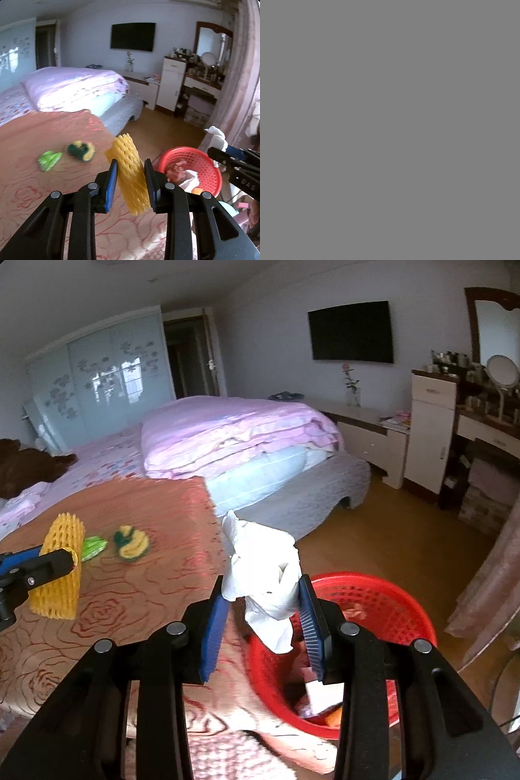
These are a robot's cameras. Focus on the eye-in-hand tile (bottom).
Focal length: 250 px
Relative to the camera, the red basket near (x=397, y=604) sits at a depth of 10.3 inches.
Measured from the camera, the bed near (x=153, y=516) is 15.1 inches away.
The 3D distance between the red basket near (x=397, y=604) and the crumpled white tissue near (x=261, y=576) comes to 9.9 inches.
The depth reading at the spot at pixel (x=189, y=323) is 120.5 inches.
